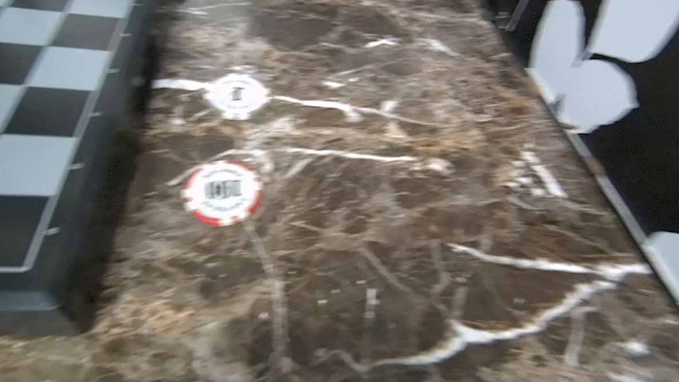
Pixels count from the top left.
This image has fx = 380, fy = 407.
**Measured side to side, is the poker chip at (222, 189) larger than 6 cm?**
Nope

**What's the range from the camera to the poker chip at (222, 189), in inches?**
Around 8.0 in

